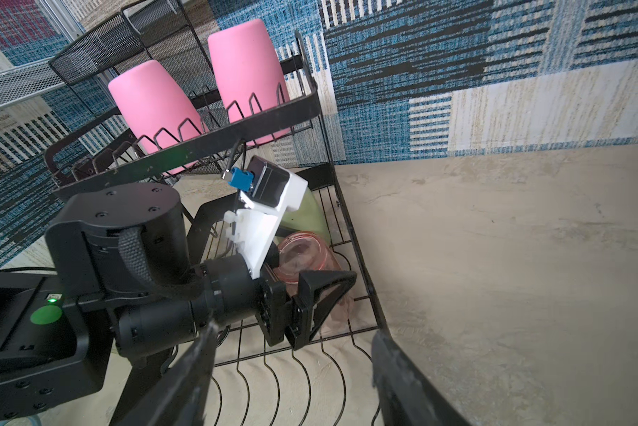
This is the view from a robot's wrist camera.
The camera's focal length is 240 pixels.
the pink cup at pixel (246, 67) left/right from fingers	Left by 4.9 centimetres.
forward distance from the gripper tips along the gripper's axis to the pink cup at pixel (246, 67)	20.8 centimetres.
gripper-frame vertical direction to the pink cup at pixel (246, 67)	Up.
